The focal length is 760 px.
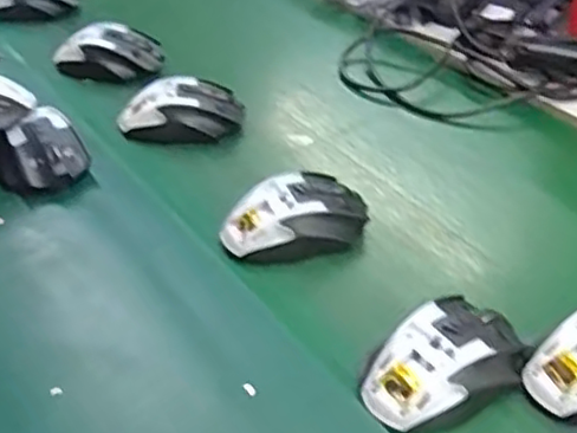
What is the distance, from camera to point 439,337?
1.540 feet

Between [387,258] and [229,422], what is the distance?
19.4cm

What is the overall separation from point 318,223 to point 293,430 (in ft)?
0.55

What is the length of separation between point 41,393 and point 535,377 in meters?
0.31

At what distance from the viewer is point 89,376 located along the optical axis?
1.575 feet

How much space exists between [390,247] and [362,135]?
0.16m

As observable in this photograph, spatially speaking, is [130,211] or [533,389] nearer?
[533,389]

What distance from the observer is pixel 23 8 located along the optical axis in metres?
0.95

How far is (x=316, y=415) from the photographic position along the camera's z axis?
1.529 feet

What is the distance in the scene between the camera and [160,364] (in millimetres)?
486

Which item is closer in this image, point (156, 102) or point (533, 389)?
point (533, 389)

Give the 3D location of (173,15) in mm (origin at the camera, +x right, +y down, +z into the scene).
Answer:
(-180, -313, 1186)

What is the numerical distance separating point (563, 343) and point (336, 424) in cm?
15.3

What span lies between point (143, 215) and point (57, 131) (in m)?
0.11

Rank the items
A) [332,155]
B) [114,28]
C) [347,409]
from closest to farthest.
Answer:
[347,409], [332,155], [114,28]

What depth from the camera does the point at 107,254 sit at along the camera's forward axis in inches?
22.48

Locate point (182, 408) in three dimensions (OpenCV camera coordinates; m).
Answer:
(-0.065, 0.119, 0.467)

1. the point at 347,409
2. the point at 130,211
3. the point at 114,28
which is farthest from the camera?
the point at 114,28

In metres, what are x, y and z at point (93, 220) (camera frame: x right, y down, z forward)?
(-0.156, 0.003, 0.608)

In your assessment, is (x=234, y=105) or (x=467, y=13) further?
(x=467, y=13)

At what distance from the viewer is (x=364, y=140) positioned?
714mm

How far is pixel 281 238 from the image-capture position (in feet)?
1.86

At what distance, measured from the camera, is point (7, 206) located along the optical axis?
24.39 inches
